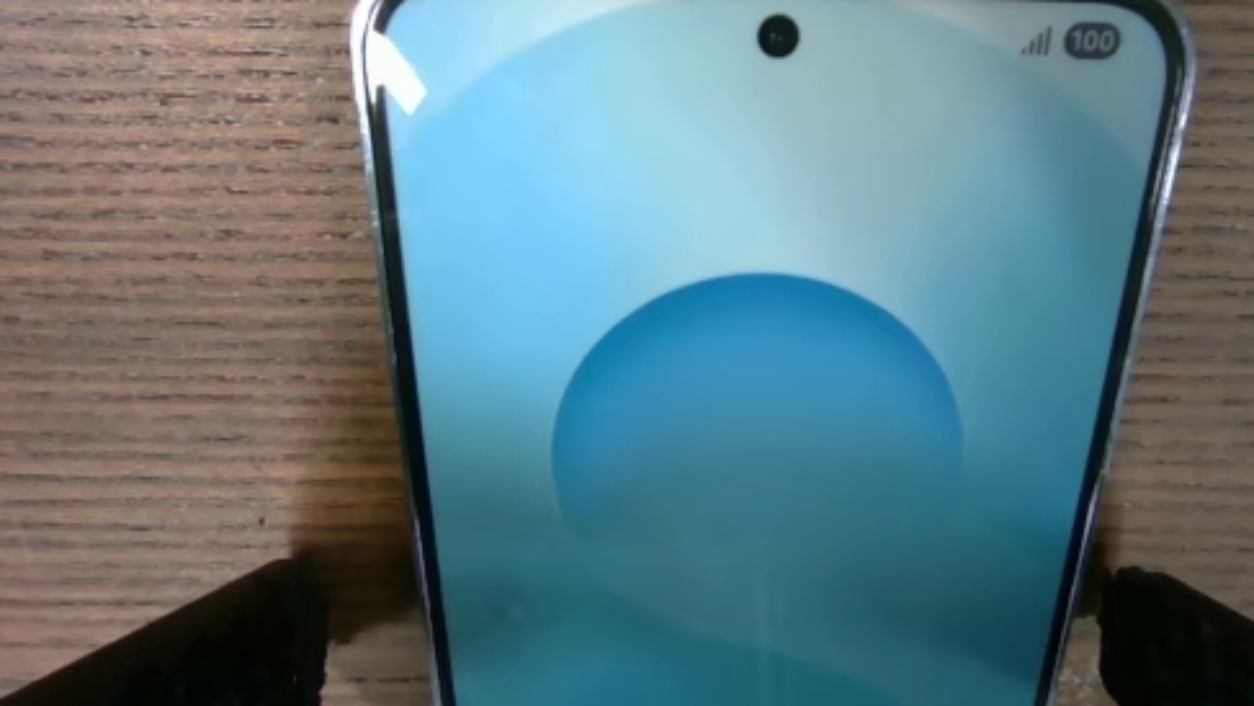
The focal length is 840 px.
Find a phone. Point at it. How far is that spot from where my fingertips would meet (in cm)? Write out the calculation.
Where the fingertips would meet: pixel (722, 609), depth: about 9.5 cm
Phone: pixel (771, 191), depth: about 7.5 cm
Ahead = object depth - fingertip depth = 7.5 - 9.5 = -2.0 cm
Right of the fingertips: about 0.5 cm
Down from the fingertips: about -4.5 cm
Distance = sqrt(ahead^2 + right^2 + down^2) = sqrt((-2.0)^2 + 0.5^2 + (-4.5)^2) = 4.9 cm
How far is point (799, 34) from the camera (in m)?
0.07
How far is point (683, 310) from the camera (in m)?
0.08
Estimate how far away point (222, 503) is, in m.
0.10
